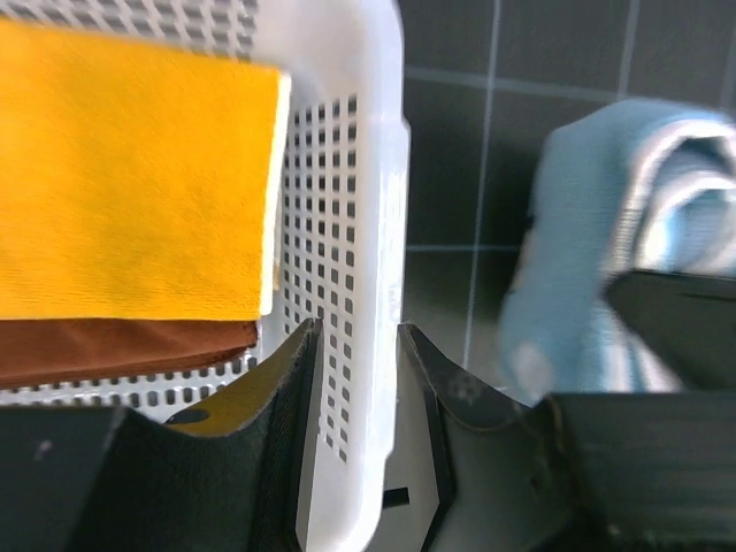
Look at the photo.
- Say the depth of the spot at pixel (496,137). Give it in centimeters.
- 29.8 centimeters
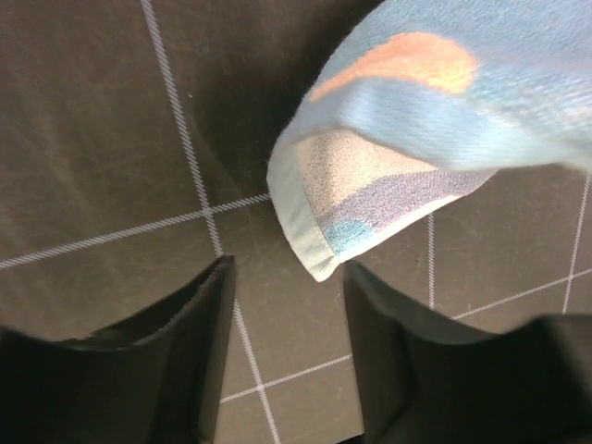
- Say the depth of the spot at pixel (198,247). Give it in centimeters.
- 16.2 centimeters
